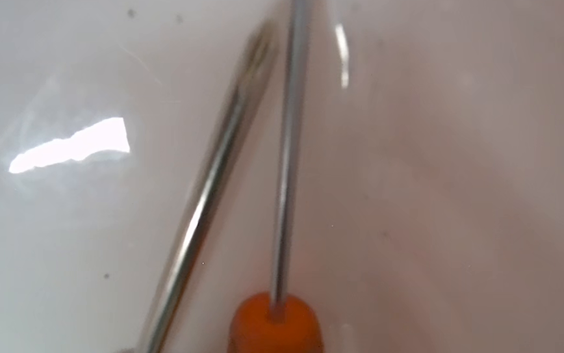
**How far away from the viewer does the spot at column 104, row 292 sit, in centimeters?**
Roughly 9.1 cm.

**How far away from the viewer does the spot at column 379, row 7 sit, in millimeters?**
72 mm or so.

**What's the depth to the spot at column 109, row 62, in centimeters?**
About 7.3 cm from the camera.

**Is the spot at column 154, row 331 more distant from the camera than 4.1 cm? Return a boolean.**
true

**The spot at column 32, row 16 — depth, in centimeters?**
I'd estimate 6.9 cm.

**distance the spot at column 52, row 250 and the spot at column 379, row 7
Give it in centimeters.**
I'd say 7.4 cm.

